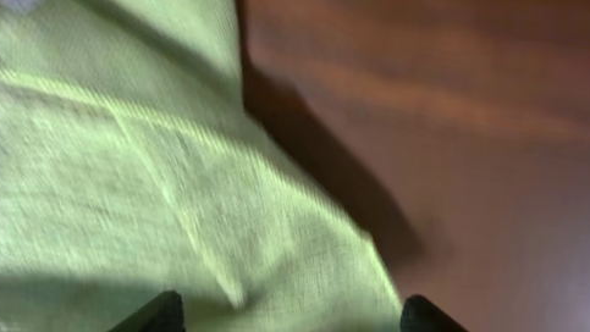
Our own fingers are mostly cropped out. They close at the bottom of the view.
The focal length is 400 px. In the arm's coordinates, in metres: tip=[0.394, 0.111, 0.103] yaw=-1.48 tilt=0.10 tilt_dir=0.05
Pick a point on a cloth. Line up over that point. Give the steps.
Cloth: pixel (87, 181)
Spot straight below the gripper: (291, 180)
Gap right in the picture ≈ -0.106 m
Gap up in the picture ≈ -0.004 m
Picture right, in the arm's axes = (cos(yaw), sin(yaw)) = (cos(-1.48), sin(-1.48)) = (0.091, -0.996)
Picture up, in the arm's axes = (-sin(yaw), cos(yaw)) = (0.996, 0.091)
Move = gap right · picture right + gap up · picture up = -0.106 · (0.091, -0.996) + (-0.004) · (0.996, 0.091) = (-0.014, 0.105) m
Target = tip + move = (0.394, 0.111) + (-0.014, 0.105) = (0.380, 0.216) m
Distance to move = √((-0.014)² + 0.105²) = 0.106 m
Lined up before moving (within 0.02 m)? 0.106 ≥ 0.02, so no
